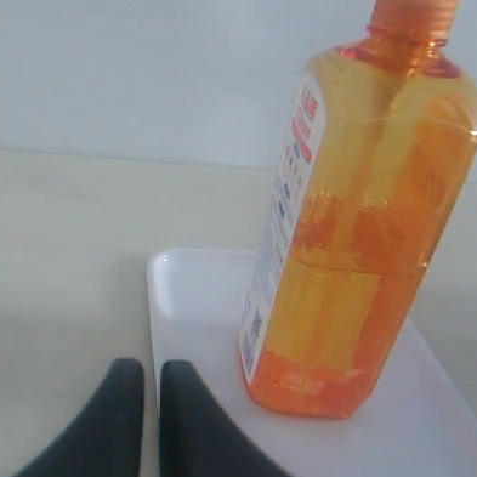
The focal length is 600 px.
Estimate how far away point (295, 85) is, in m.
0.652
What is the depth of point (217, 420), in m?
0.097
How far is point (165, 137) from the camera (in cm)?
68.5
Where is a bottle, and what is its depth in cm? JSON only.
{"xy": [389, 120], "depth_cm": 27.0}
